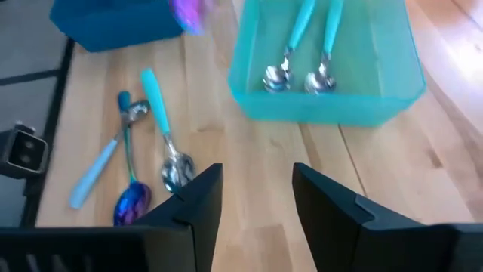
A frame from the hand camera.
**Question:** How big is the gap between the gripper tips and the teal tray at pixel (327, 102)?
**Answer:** 15.8 cm

